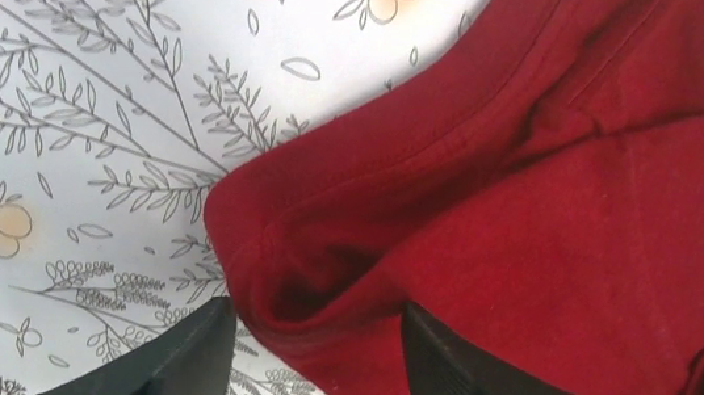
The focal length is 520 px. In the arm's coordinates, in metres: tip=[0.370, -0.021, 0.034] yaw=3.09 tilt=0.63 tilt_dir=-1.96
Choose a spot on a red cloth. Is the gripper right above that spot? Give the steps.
Red cloth: at (545, 189)
Going straight down, the gripper lands at: (309, 305)
Gap right in the picture ≈ 0.075 m
Gap up in the picture ≈ 0.032 m
Picture right, in the arm's axes = (cos(yaw), sin(yaw)) = (cos(3.09), sin(3.09)) = (-0.999, 0.052)
Picture up, in the arm's axes = (-sin(yaw), cos(yaw)) = (-0.052, -0.999)
Move = gap right * picture right + gap up * picture up = 0.075 * (-0.999, 0.052) + 0.032 * (-0.052, -0.999) = (-0.077, -0.028) m
New position = tip + move = (0.370, -0.021) + (-0.077, -0.028) = (0.293, -0.049) m
Distance to move = sqrt((-0.077)^2 + (-0.028)^2) = 0.082 m
Lined up (within 0.02 m)? 0.082 >= 0.02, so no
